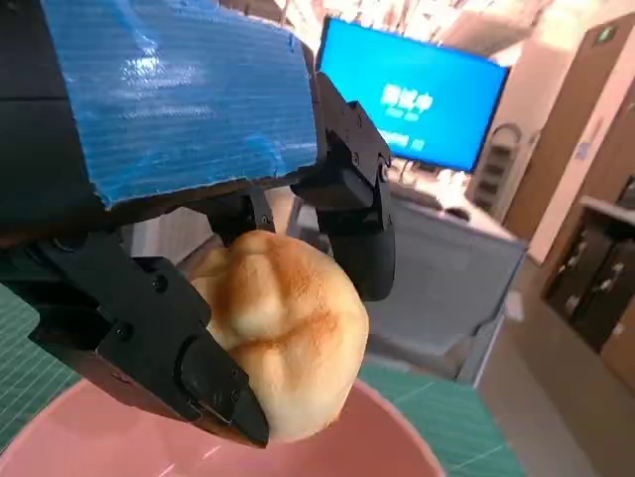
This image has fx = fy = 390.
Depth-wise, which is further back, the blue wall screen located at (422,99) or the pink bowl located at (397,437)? The blue wall screen.
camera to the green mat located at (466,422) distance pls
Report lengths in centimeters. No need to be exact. 41 centimeters.
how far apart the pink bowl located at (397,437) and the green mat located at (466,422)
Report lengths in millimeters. 218 millimeters.
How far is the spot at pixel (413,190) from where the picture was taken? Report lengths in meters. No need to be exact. 1.25 meters.
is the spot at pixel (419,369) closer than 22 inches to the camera No.
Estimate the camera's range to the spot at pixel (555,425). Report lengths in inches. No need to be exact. 65 inches.
